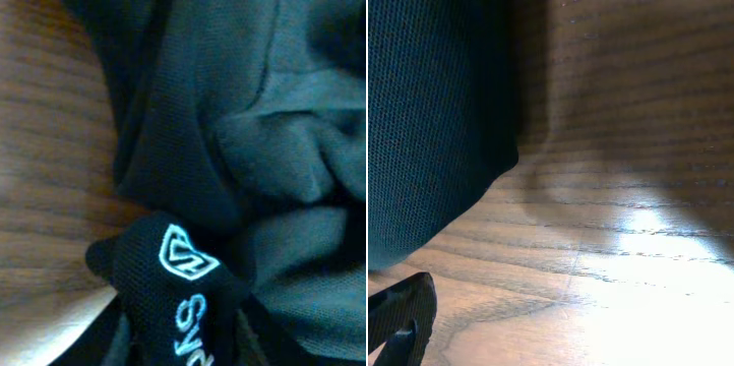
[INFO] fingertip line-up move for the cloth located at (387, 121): Left: 5 cm; up: 5 cm.
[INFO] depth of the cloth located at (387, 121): 8 cm.
